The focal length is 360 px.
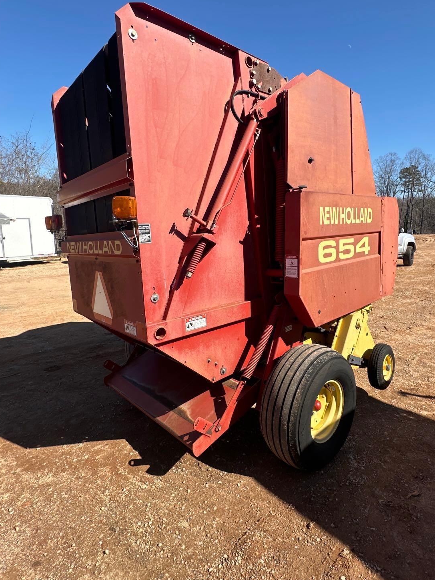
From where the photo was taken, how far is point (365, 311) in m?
4.21

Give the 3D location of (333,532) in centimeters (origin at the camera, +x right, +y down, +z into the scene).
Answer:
(79, 164, 250)

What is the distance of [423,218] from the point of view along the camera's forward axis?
179ft

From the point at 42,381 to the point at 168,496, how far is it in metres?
3.18

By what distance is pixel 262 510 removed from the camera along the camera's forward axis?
8.91 ft

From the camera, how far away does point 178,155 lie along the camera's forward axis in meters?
2.38

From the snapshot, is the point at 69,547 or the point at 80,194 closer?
the point at 69,547

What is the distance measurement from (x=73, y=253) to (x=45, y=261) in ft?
67.7

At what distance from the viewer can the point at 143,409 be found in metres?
3.23

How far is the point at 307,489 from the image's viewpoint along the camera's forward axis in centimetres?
288

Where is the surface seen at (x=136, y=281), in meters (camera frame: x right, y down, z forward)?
(-0.53, -0.07, 2.41)

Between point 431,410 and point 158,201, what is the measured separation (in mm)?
3769

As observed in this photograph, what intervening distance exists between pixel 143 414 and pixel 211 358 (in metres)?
1.83

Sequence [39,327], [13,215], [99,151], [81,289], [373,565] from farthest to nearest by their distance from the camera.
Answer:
[13,215]
[39,327]
[81,289]
[99,151]
[373,565]

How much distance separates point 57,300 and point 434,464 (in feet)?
34.3

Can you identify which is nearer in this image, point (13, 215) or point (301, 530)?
point (301, 530)

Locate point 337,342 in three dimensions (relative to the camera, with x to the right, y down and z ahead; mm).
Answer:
(1316, 561, 3853)

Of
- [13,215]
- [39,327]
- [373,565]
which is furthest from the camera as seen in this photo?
[13,215]

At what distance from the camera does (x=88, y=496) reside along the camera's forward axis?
9.84 ft

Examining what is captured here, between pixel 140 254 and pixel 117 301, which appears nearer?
pixel 140 254

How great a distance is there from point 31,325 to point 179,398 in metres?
6.43

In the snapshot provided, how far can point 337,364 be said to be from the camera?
119 inches

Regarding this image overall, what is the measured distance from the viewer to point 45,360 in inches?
240
